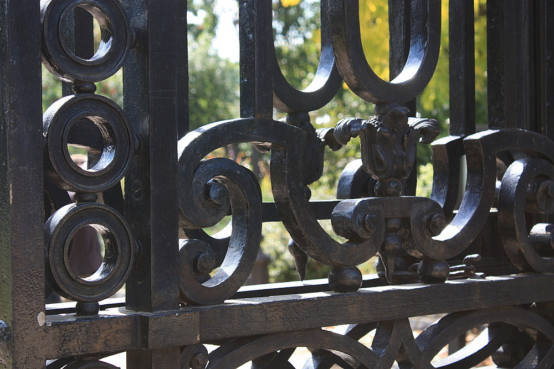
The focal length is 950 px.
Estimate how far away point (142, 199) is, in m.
1.165
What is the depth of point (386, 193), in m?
1.373
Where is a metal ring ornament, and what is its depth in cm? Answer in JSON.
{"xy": [112, 255], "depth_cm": 113.5}
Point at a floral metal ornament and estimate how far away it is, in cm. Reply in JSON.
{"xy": [388, 139], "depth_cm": 136.1}
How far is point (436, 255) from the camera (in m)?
1.387
